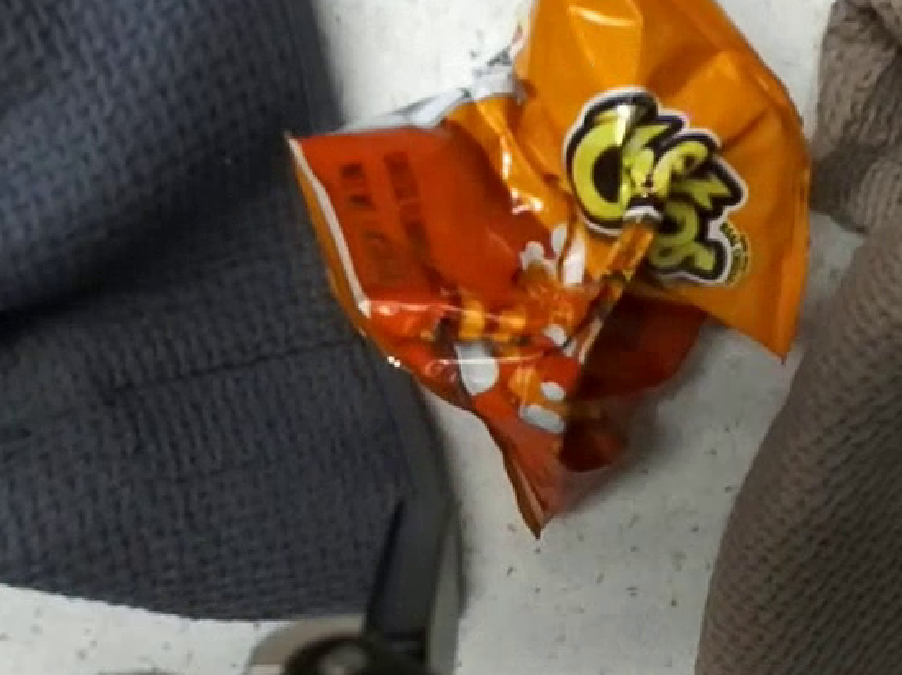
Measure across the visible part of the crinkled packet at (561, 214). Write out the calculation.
Actual span ≈ 10.2 cm
Edges: (387, 354), (757, 58)
Apparent span = √((757 - 387)² + (354 - 58)²) = 474 px
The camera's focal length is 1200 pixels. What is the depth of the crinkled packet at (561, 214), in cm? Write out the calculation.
Distance from the camera = focal length · actual span / apparent span = 1200 · 10.2 / 474 = 25.8 cm
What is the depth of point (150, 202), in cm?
24.6
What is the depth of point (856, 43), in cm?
28.4
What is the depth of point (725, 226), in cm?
26.0
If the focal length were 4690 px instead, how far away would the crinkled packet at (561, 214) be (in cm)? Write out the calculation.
Distance from the camera = focal length · actual span / apparent span = 4690 · 10.2 / 474 = 100.9 cm
